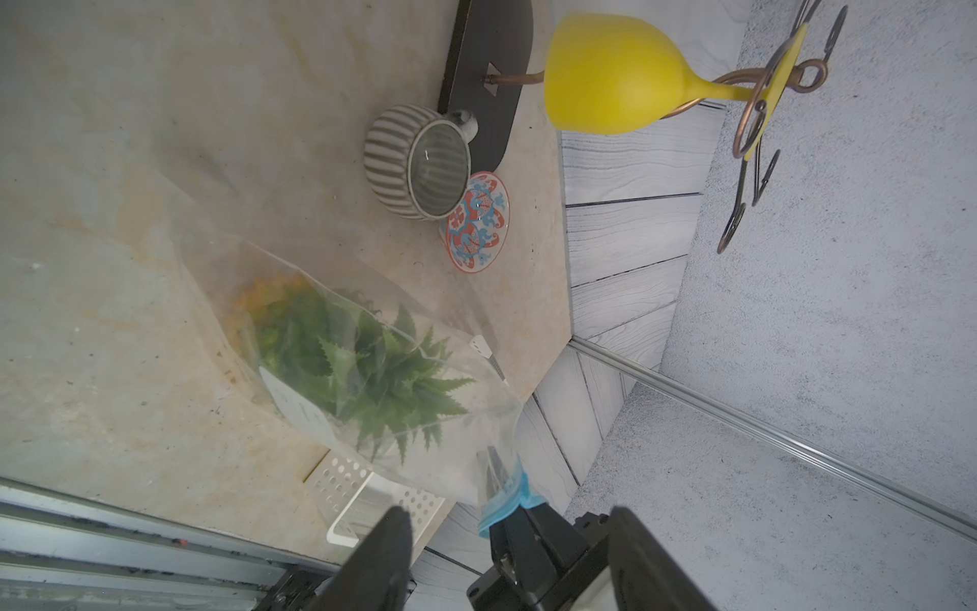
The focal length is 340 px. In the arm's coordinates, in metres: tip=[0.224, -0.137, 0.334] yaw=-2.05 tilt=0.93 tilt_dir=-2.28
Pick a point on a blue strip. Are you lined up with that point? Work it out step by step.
Blue strip: at (508, 499)
Spot straight below the gripper: (151, 227)
Error right in the picture: about 0.050 m
Error up in the picture: about -0.106 m
Picture right, in the arm's axes = (cos(yaw), sin(yaw)) = (cos(-2.05), sin(-2.05)) = (-0.461, -0.887)
Picture up, in the arm's axes = (-sin(yaw), cos(yaw)) = (0.887, -0.461)
Move = error right * picture right + error up * picture up = 0.050 * (-0.461, -0.887) + (-0.106) * (0.887, -0.461) = (-0.117, 0.005) m
Target = tip + move = (0.224, -0.137) + (-0.117, 0.005) = (0.107, -0.132) m
Distance to move = sqrt((-0.117)^2 + 0.005^2) = 0.117 m
Lined up (within 0.02 m)? 0.117 >= 0.02, so no
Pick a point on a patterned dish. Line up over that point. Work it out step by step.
Patterned dish: at (475, 222)
Spot straight below the gripper: (151, 227)
Error right in the picture: about 0.296 m
Error up in the picture: about -0.079 m
Picture right, in the arm's axes = (cos(yaw), sin(yaw)) = (cos(-2.05), sin(-2.05)) = (-0.461, -0.887)
Picture up, in the arm's axes = (-sin(yaw), cos(yaw)) = (0.887, -0.461)
Move = error right * picture right + error up * picture up = 0.296 * (-0.461, -0.887) + (-0.079) * (0.887, -0.461) = (-0.207, -0.226) m
Target = tip + move = (0.224, -0.137) + (-0.207, -0.226) = (0.017, -0.363) m
Distance to move = sqrt((-0.207)^2 + (-0.226)^2) = 0.306 m
Lined up to begin with (within 0.02 m)? 0.306 >= 0.02, so no
